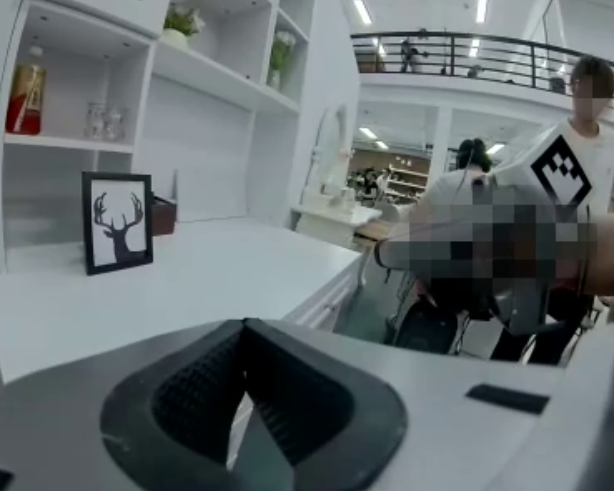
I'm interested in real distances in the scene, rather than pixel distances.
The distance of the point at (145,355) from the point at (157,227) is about 68.9 centimetres.
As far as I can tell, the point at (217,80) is 63.3 centimetres from the camera.
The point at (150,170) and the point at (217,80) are 37.5 centimetres apart.
